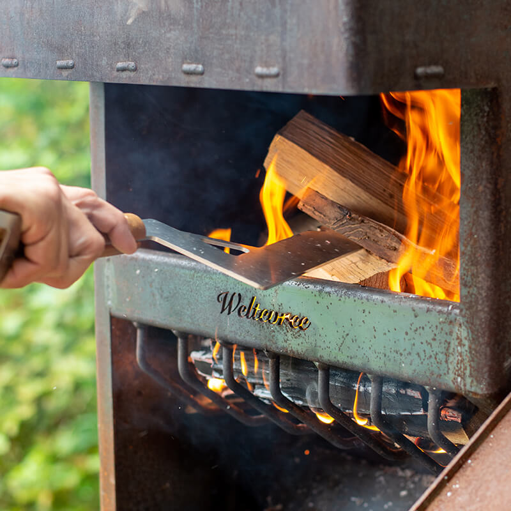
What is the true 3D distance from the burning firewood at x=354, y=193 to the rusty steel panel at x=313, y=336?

0.145 m

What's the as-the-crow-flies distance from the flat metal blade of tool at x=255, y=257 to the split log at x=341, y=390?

0.187 m

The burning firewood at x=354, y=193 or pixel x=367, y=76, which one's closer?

pixel x=367, y=76

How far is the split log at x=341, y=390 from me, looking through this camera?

1.065 m

